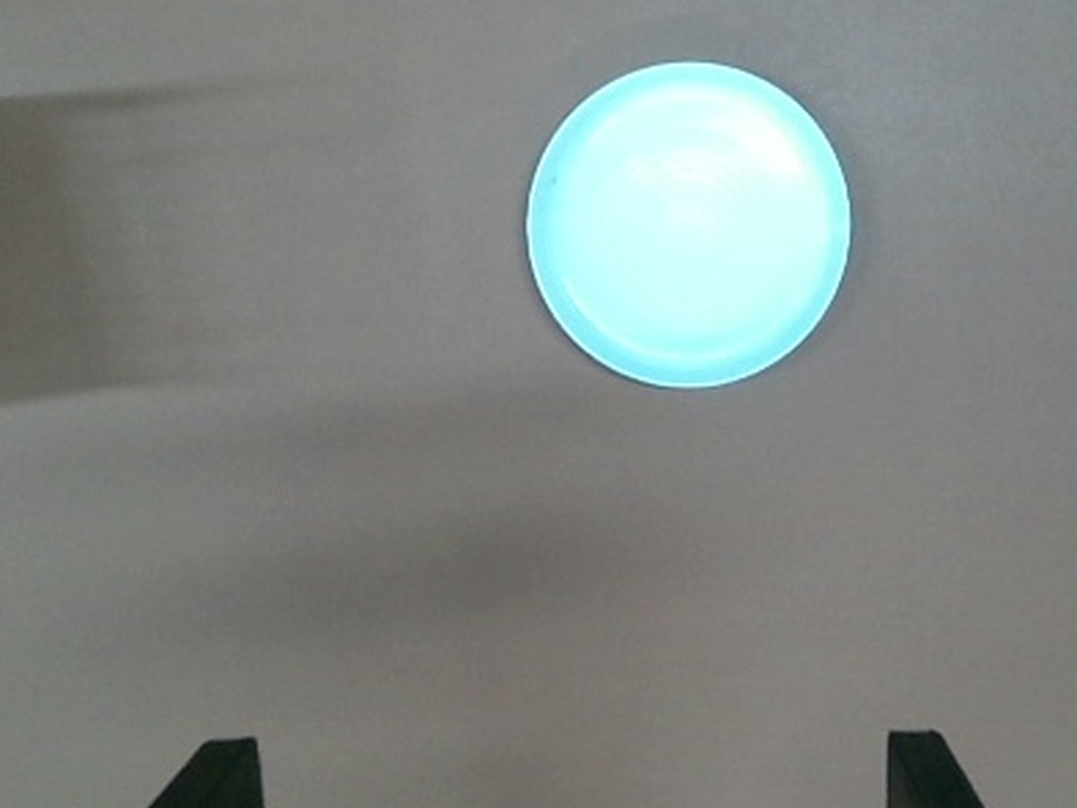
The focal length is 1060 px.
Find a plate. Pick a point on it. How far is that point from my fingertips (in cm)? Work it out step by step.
Where the fingertips would meet: at (575, 754), depth: about 16.4 cm
Plate: at (691, 225), depth: about 62.1 cm
Ahead = object depth - fingertip depth = 62.1 - 16.4 = 45.7 cm
Right of the fingertips: about 3.8 cm
Down from the fingertips: about -14.3 cm
Distance = sqrt(ahead^2 + right^2 + down^2) = sqrt(45.7^2 + 3.8^2 + (-14.3)^2) = 48.0 cm
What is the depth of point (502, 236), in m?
0.62
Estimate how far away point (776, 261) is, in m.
0.62
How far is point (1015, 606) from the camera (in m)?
0.66
